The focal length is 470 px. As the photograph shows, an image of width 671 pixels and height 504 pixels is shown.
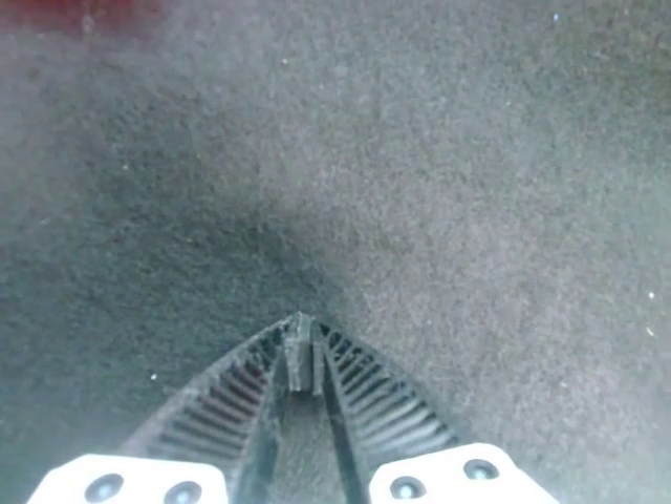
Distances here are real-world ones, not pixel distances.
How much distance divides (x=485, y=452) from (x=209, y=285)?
84 millimetres

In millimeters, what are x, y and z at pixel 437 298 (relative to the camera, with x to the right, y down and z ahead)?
(27, 14, 139)

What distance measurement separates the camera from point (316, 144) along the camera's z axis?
0.447ft

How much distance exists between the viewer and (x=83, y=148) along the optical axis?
5.03 inches

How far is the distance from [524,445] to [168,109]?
142 millimetres

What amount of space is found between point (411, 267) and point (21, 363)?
0.11m

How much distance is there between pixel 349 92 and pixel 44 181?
85 millimetres

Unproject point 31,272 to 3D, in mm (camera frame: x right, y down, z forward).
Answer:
(-81, 5, 122)

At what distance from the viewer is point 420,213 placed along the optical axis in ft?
0.46

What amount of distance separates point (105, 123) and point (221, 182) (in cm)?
3.4

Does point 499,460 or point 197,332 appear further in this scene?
point 197,332

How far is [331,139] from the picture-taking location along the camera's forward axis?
136 millimetres

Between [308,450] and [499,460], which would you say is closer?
[499,460]

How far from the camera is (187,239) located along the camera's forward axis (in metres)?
0.13

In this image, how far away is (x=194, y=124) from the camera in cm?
13.3

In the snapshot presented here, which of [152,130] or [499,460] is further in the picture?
[152,130]

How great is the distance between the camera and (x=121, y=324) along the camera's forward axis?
0.421 feet

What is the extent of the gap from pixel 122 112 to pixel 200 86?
0.88 inches

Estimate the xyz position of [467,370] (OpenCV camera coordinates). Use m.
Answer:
(0.036, 0.035, 0.139)

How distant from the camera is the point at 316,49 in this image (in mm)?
134

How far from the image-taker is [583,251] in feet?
0.48
